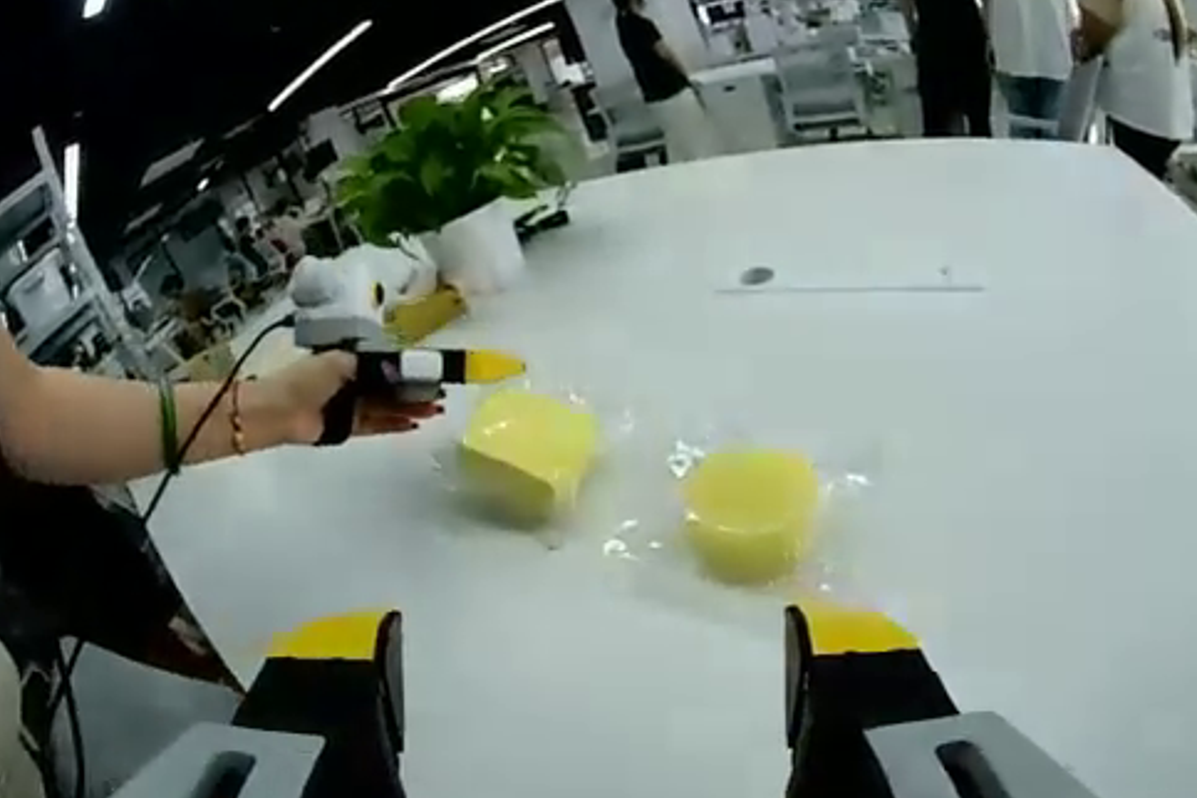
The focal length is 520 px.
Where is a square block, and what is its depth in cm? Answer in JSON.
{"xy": [526, 457], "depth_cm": 36.0}
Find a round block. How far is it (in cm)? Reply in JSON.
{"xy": [747, 511], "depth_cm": 27.5}
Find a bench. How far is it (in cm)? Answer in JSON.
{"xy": [1039, 422], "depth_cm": 26.7}
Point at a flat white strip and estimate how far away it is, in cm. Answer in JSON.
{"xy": [851, 283], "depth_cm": 48.5}
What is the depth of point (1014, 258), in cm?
41.5
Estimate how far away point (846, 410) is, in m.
0.36
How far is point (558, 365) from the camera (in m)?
0.55
